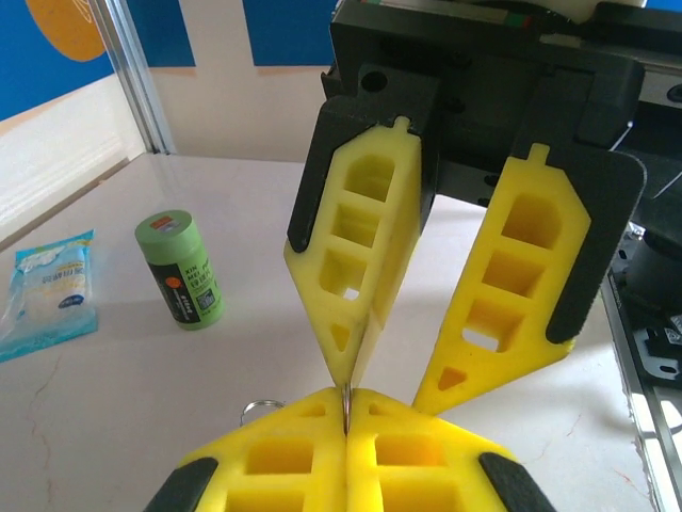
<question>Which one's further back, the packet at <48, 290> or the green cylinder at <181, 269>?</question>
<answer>packet</answer>
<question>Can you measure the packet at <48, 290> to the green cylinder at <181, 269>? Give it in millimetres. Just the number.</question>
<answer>200</answer>
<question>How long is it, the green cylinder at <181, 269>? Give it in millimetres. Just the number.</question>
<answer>115</answer>
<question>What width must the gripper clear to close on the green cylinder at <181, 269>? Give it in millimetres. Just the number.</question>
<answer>49</answer>
